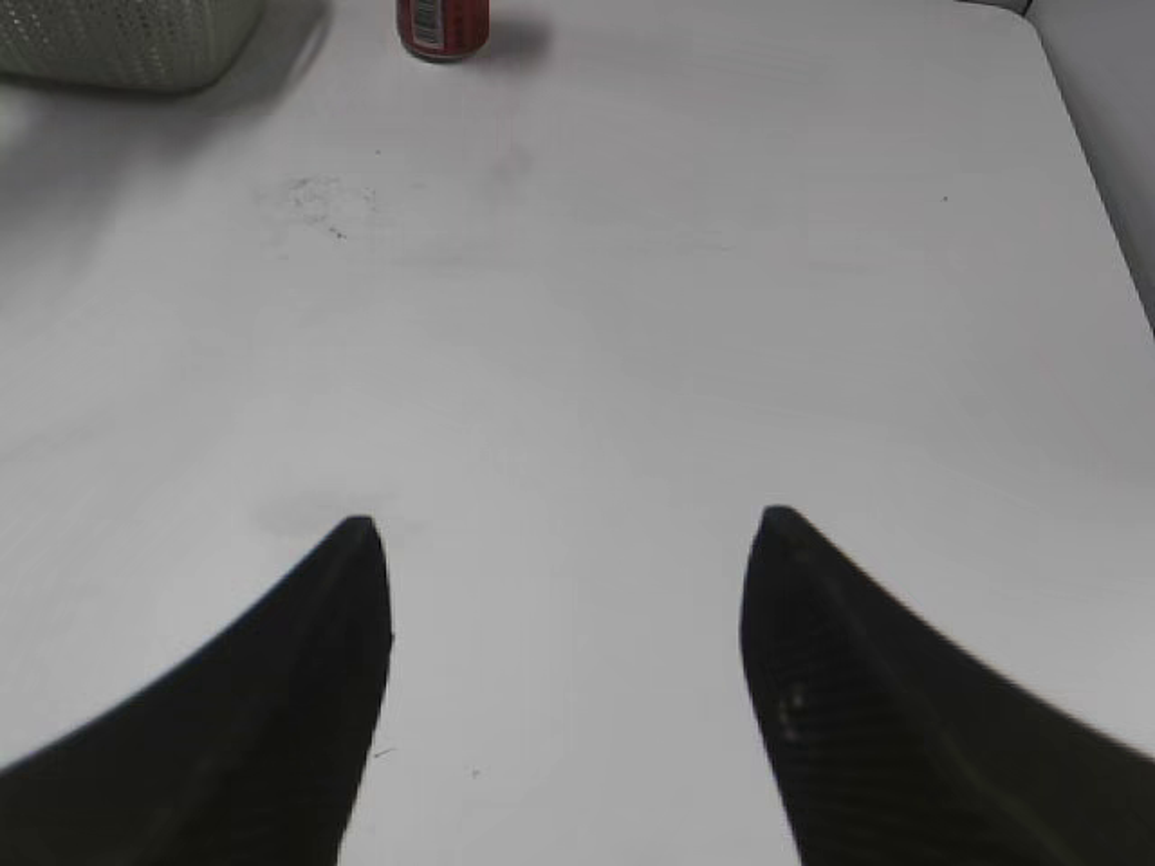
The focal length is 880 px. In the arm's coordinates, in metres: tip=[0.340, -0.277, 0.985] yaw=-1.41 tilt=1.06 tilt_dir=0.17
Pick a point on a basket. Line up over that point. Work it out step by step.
Basket: pixel (127, 47)
Where the gripper would land: (581, 850)
Error right in the picture ≈ -0.218 m
Error up in the picture ≈ 0.362 m
Picture right, in the arm's axes = (cos(yaw), sin(yaw)) = (cos(-1.41), sin(-1.41)) = (0.160, -0.987)
Picture up, in the arm's axes = (-sin(yaw), cos(yaw)) = (0.987, 0.160)
Move = error right × picture right + error up × picture up = -0.218 × (0.160, -0.987) + 0.362 × (0.987, 0.160) = (0.322, 0.273) m
Goal = tip + move = (0.340, -0.277) + (0.322, 0.273) = (0.662, -0.004) m
Distance to move = √(0.322² + 0.273²) = 0.422 m
Lined up before moving (within 0.02 m)? 0.422 ≥ 0.02, so no
